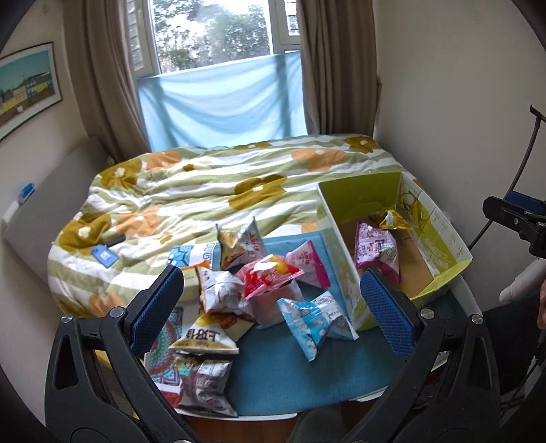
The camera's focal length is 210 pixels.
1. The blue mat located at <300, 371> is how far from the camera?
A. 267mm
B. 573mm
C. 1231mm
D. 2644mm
A
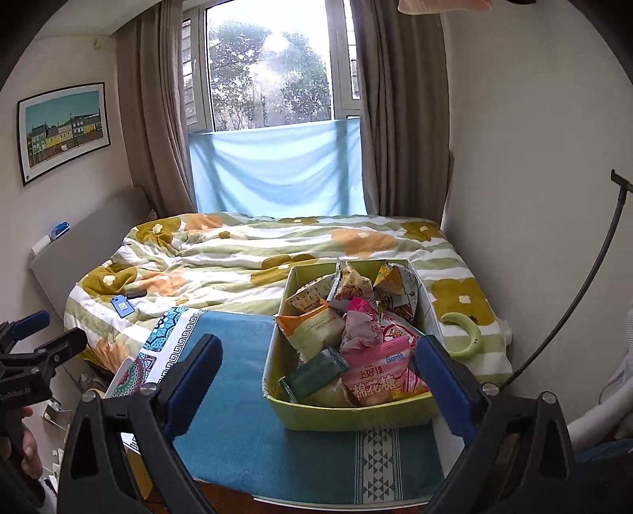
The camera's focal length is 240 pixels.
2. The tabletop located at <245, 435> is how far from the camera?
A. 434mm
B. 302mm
B
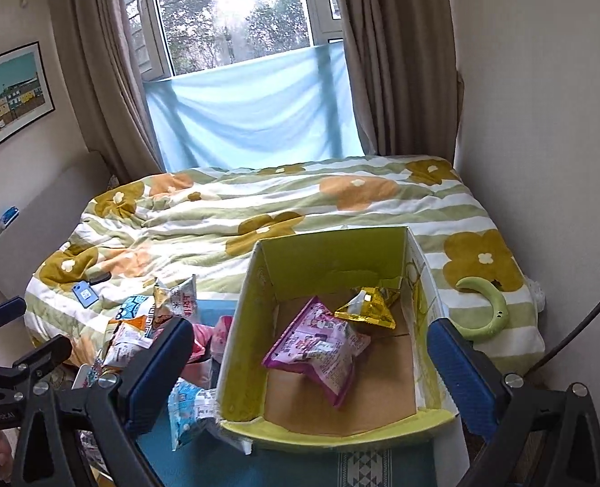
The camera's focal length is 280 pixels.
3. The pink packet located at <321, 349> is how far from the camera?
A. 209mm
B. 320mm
B
